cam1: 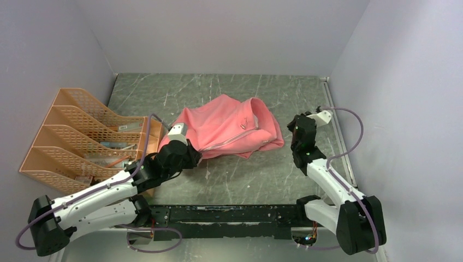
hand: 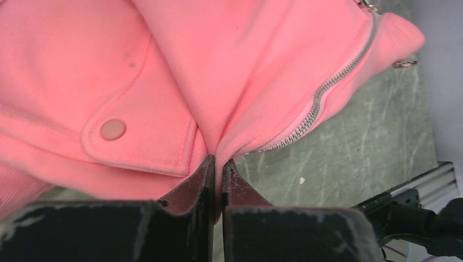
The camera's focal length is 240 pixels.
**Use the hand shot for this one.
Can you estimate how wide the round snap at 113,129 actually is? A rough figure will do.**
20 millimetres

